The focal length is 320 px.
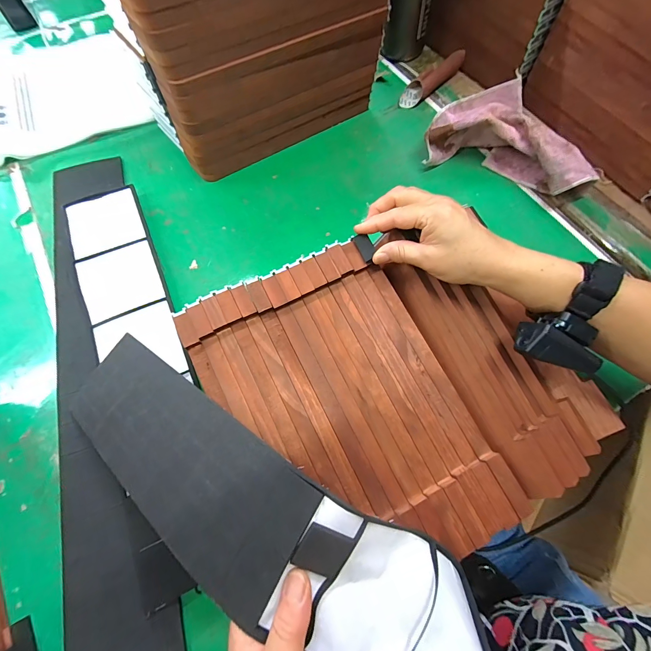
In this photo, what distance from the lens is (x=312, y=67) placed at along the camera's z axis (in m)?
0.420

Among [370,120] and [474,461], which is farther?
[370,120]

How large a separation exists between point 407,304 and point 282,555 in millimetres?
262

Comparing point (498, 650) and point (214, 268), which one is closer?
point (498, 650)

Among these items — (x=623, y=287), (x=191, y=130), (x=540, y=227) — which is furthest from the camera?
(x=540, y=227)

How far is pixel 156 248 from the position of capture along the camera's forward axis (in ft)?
1.400

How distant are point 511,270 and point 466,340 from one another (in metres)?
0.083

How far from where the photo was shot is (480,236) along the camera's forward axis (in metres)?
0.278

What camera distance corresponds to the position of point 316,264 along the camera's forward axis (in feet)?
1.074

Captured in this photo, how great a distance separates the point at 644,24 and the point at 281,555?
0.640 m

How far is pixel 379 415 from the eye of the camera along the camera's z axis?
29.6cm

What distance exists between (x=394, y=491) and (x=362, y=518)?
7.9 centimetres

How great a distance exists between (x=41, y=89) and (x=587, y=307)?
834 mm

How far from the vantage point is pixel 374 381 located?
30.5 centimetres

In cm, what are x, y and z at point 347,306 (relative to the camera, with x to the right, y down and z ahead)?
(2.2, -2.0, 32.4)

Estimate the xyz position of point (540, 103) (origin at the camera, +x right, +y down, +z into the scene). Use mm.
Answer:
(331, -341, 487)

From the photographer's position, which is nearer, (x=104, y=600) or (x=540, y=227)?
(x=104, y=600)

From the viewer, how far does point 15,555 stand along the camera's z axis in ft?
0.980

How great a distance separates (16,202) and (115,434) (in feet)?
1.361

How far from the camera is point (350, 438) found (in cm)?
28.9

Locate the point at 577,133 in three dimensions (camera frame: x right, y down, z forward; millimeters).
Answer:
(370, -281, 466)

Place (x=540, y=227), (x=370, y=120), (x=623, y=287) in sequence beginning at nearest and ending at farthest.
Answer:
(x=623, y=287), (x=540, y=227), (x=370, y=120)

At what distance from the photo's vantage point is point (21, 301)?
1.295ft
